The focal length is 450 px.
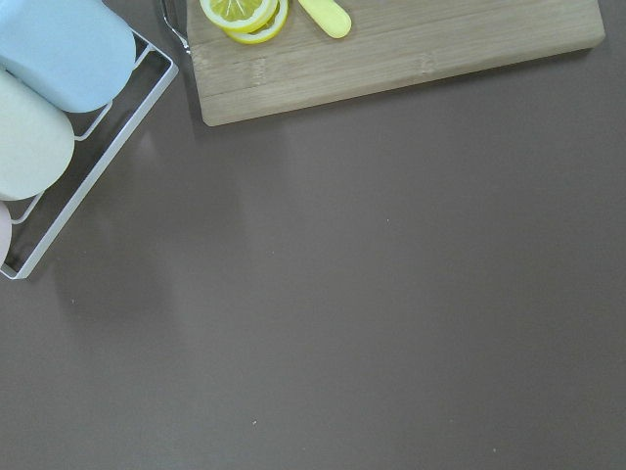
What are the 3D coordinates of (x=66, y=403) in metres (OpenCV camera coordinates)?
(-0.208, 0.139, 0.381)

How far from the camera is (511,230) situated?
36.8 cm

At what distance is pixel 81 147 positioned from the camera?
0.380 m

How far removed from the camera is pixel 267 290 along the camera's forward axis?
0.376 metres

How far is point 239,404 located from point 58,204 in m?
0.225

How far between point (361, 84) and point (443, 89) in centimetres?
7.0

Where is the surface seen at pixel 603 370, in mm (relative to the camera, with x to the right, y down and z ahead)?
(231, 106, 362)

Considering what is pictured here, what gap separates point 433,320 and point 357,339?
2.51 inches

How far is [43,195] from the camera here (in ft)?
1.253

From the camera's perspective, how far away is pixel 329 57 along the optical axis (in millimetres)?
361

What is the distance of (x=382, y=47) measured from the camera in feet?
1.180

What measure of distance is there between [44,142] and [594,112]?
0.409 metres

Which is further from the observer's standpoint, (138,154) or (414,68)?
(138,154)

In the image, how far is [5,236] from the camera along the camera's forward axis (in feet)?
1.038

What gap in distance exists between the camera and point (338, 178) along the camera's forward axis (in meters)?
0.375

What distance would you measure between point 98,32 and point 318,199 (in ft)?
0.630

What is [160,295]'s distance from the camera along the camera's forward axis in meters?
0.379

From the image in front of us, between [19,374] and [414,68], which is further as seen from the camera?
[19,374]

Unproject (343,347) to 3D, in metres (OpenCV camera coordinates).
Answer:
(0.025, 0.089, 0.372)

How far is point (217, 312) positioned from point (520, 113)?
297mm
